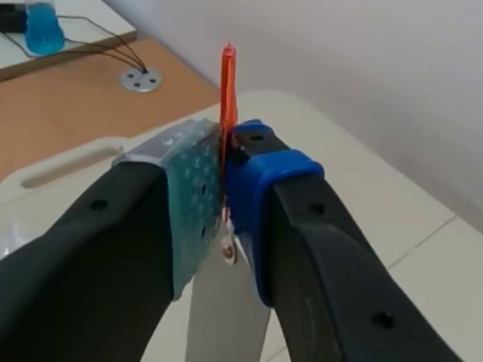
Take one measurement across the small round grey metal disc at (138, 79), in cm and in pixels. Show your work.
Actual size ≈ 7.6 cm
Edge pixels: (119, 79), (161, 81)
Size in the image = sqrt((161 - 119)^2 + (81 - 79)^2) = 42 px
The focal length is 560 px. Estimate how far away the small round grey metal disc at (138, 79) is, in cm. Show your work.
Distance = focal length * actual size / size in the image = 560 * 7.6 / 42 = 101.3 cm
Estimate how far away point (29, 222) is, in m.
0.48
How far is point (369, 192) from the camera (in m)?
0.58
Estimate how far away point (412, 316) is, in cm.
6.8
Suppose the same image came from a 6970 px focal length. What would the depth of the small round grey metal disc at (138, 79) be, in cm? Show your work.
Distance = focal length * actual size / size in the image = 6970 * 7.6 / 42 = 1261.2 cm
